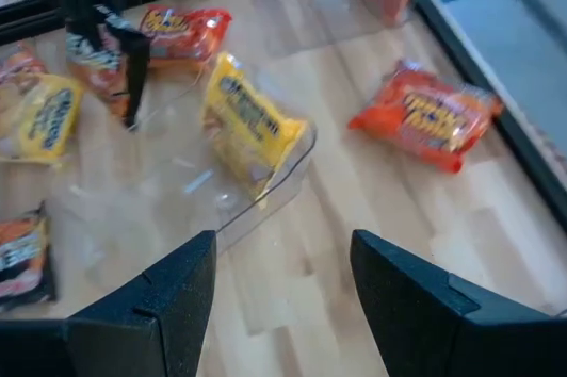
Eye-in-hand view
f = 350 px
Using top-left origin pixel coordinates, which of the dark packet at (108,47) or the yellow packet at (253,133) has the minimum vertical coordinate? the dark packet
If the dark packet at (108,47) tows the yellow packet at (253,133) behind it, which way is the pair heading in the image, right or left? left
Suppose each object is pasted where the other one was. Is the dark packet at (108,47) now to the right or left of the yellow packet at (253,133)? right
